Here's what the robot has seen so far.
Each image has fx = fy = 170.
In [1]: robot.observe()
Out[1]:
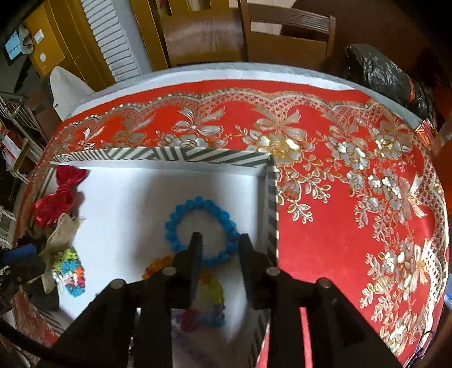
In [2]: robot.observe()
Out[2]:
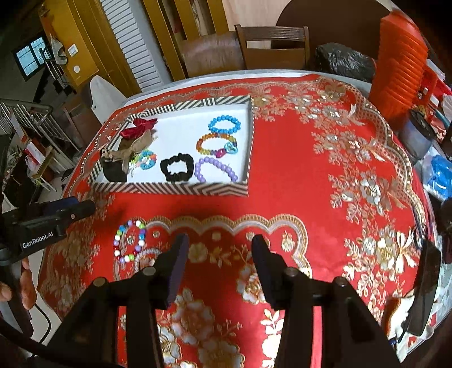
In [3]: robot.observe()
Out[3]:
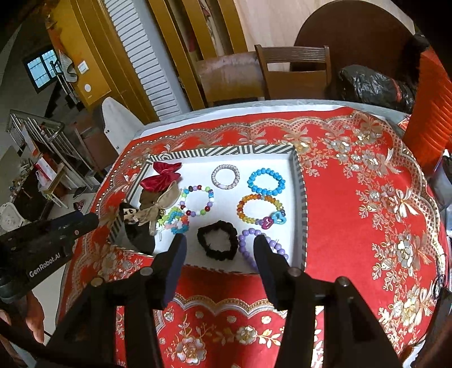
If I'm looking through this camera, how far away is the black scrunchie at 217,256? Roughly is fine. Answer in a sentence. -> The camera sees the black scrunchie at 217,256 at a depth of 0.23 metres.
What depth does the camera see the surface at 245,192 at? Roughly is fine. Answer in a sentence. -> The image puts the surface at 245,192 at a depth of 0.29 metres.
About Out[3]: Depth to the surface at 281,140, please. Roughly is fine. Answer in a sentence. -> From where the picture was taken, the surface at 281,140 is about 0.36 metres away.
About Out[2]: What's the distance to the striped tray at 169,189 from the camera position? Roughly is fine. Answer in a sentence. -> Relative to the camera, the striped tray at 169,189 sits at a depth of 0.25 metres.
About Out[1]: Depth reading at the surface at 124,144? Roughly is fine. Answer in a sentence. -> In camera coordinates, the surface at 124,144 has a depth of 0.21 metres.
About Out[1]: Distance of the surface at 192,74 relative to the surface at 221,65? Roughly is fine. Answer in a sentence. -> The distance from the surface at 221,65 to the surface at 192,74 is 0.07 metres.
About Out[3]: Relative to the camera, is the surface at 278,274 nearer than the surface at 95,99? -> Yes.
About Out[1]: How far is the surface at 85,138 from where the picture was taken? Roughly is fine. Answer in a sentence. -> The z-distance from the camera to the surface at 85,138 is 0.24 metres.
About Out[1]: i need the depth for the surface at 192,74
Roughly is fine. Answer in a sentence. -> The surface at 192,74 lies at roughly 0.28 metres from the camera.
